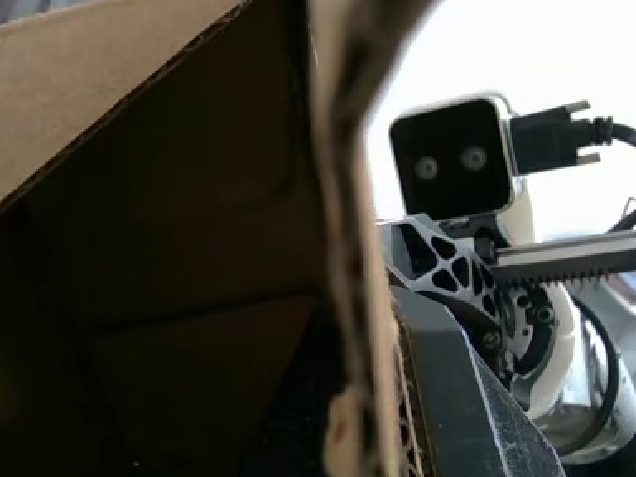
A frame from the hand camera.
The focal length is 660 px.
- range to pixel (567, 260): 19 cm
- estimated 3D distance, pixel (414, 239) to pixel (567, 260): 5 cm
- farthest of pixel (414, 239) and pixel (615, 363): pixel (615, 363)
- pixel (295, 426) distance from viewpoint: 7 cm
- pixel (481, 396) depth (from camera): 7 cm
